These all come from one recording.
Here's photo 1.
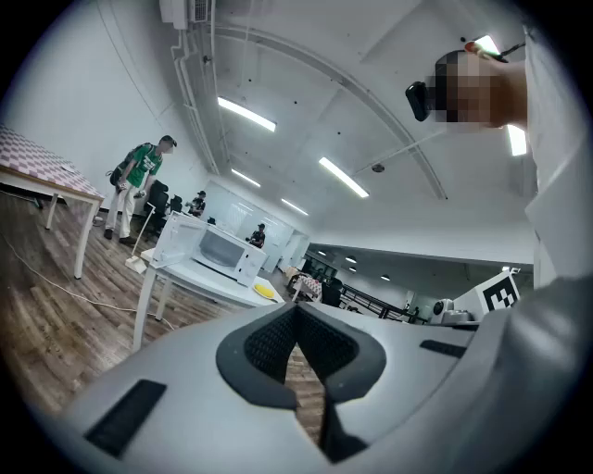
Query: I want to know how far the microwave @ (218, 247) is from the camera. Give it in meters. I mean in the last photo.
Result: About 1.04 meters.
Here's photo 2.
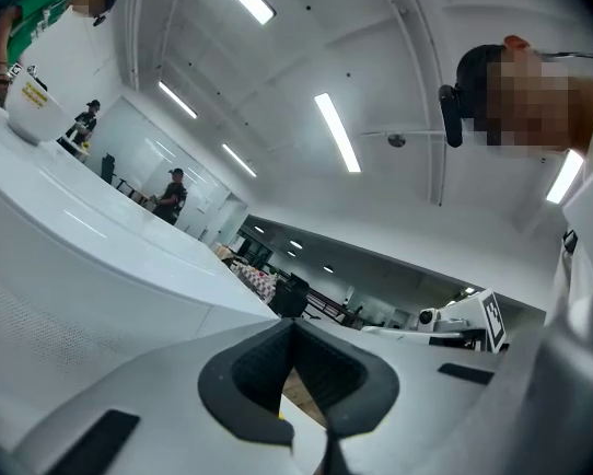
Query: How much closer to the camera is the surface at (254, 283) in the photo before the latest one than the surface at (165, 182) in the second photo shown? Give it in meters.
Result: 2.66 meters.
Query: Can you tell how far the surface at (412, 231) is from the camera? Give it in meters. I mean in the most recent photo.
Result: About 2.69 meters.
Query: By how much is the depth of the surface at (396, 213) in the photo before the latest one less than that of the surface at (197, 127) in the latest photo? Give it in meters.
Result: 0.78 meters.
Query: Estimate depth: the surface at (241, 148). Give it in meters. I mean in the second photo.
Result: About 4.63 meters.
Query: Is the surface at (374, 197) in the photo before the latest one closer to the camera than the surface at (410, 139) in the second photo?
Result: No.
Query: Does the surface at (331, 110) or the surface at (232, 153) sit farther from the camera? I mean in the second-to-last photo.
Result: The surface at (232, 153).
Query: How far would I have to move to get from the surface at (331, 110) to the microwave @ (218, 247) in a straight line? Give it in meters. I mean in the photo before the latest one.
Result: About 2.93 meters.
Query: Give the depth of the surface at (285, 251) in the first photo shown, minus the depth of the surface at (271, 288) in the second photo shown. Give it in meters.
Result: 3.90 meters.
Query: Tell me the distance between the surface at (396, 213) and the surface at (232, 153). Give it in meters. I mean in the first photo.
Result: About 6.19 meters.
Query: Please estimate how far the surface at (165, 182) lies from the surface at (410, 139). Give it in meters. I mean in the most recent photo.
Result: About 5.65 meters.
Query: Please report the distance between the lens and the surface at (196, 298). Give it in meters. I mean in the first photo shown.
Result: About 1.54 meters.
